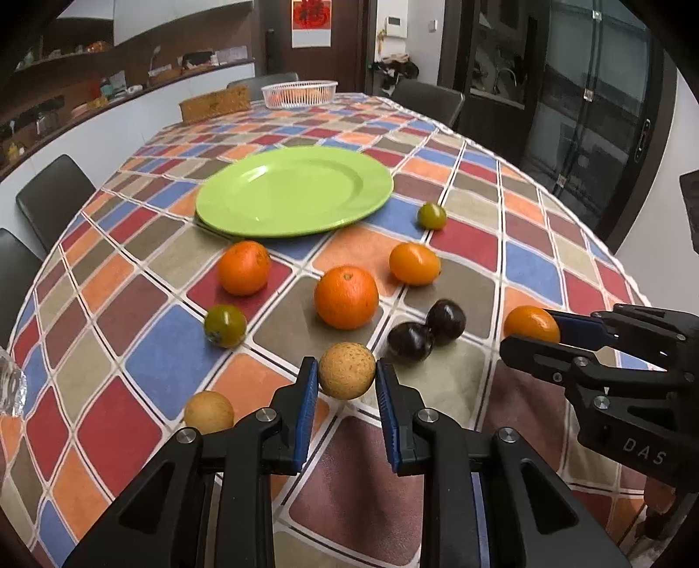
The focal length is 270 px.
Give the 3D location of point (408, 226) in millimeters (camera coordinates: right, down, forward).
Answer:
(59, -68, 248)

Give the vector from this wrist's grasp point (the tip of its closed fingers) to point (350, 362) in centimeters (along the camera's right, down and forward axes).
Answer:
(0.2, -0.7, -1.6)

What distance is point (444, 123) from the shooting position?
1.879ft

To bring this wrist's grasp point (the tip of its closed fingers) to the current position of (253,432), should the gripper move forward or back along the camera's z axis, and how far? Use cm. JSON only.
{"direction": "back", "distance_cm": 5.9}

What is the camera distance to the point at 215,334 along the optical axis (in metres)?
0.144

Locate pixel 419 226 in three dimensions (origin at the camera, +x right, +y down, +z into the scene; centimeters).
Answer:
(7.1, -6.9, 24.9)

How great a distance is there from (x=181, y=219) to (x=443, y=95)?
0.737 metres

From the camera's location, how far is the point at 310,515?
0.325 feet

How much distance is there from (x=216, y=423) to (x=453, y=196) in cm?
32.9

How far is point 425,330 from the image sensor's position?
5.80 inches

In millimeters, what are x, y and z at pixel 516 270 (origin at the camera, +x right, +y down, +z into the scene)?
(159, -25, 216)

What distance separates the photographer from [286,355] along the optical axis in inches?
6.25

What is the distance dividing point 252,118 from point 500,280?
0.753 meters

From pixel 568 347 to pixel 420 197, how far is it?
24.0cm

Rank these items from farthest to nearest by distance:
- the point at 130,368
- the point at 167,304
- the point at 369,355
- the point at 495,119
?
the point at 495,119 > the point at 167,304 > the point at 130,368 > the point at 369,355

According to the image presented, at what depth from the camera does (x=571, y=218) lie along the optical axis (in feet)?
0.994

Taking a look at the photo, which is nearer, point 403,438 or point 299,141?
point 403,438

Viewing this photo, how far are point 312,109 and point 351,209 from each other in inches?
25.54

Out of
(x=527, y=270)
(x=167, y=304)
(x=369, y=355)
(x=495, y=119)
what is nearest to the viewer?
(x=369, y=355)

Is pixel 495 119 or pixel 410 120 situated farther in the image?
pixel 495 119

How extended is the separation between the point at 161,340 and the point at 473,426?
0.699ft

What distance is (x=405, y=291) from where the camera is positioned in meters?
0.194

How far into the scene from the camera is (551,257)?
234 millimetres

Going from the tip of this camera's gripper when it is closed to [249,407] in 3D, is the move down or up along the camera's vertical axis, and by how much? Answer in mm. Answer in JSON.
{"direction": "down", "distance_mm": 27}

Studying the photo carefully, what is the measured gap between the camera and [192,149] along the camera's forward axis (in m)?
0.448

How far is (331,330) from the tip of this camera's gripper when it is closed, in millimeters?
44

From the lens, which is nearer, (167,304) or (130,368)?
(130,368)
